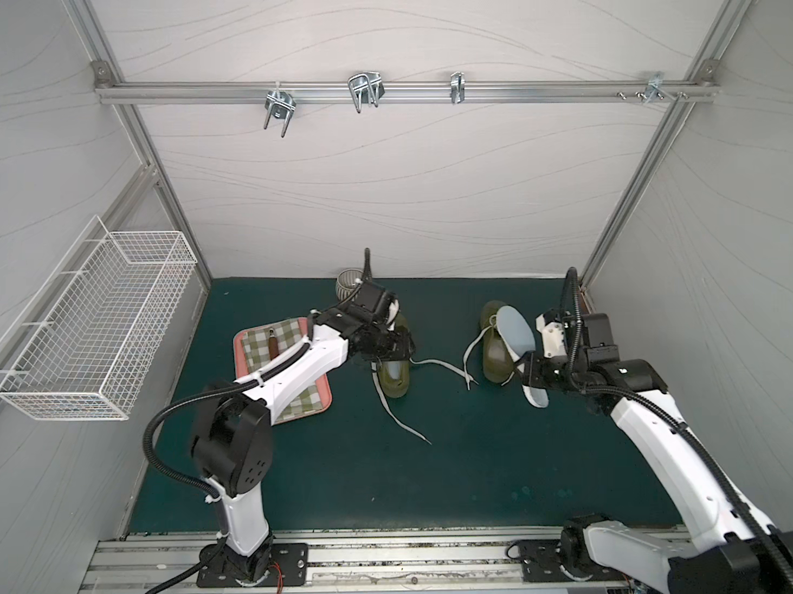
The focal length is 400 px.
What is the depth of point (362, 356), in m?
0.74
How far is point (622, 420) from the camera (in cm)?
52.7
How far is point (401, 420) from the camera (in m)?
0.94
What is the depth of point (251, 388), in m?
0.49
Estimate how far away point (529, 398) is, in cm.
74.3
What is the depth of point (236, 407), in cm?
52.0
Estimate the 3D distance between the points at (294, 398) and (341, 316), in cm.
16.6
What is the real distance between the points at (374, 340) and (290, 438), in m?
0.36
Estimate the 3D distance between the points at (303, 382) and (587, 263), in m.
1.03
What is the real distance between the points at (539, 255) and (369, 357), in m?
0.71
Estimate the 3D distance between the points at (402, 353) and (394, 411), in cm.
24.4
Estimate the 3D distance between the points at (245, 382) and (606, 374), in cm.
48.4
